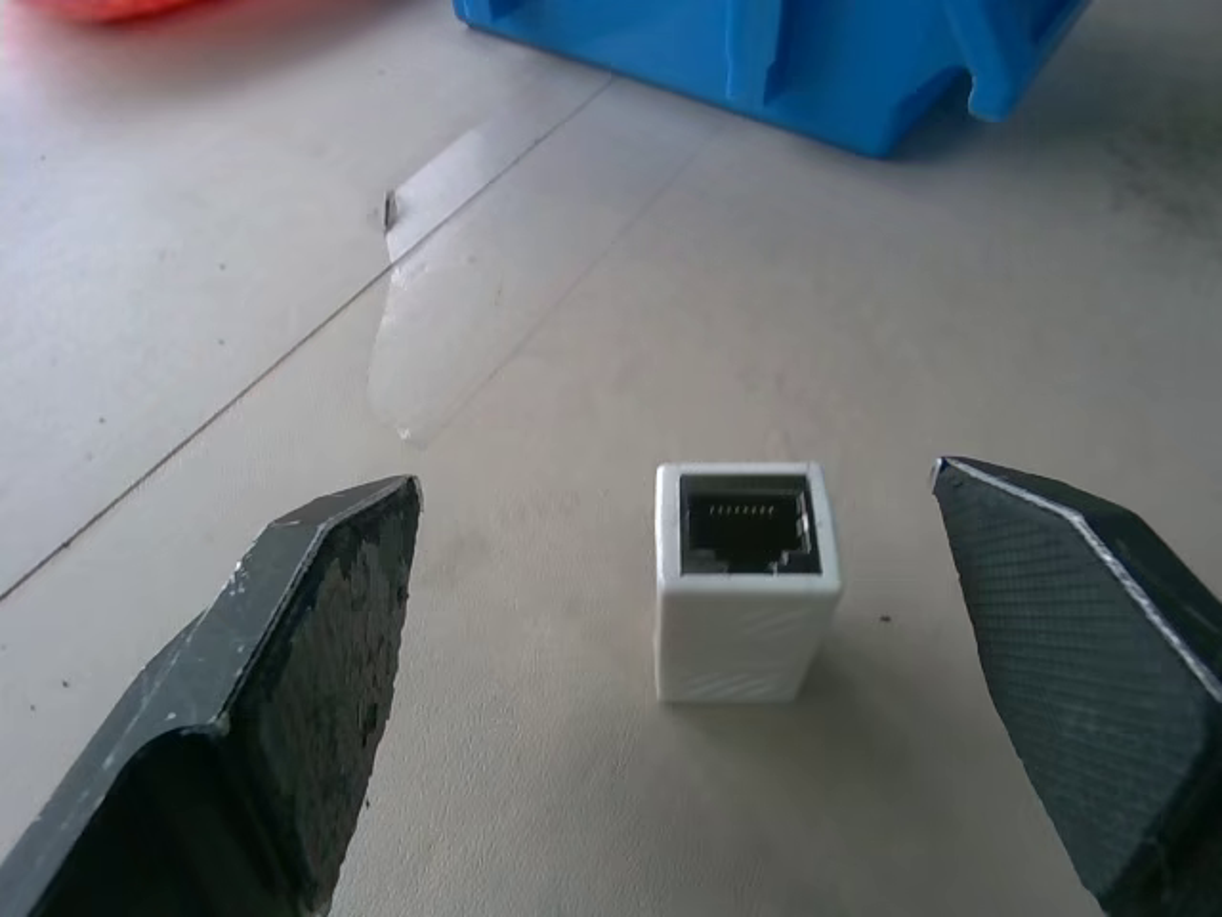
- Ignore everything else; how wide is the white coupler?
- 0.020 meters
